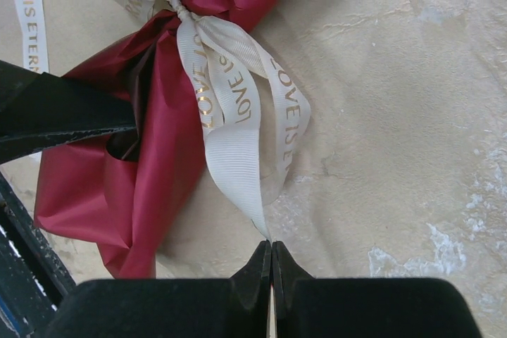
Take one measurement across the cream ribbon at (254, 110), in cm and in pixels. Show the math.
Physical span ≈ 6.2 cm
Opposite edges: (202, 124), (306, 98)
Apparent span = √((306 - 202)² + (124 - 98)²) = 107 px
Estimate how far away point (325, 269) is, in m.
0.208
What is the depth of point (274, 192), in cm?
20.4
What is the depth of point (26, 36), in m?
0.250
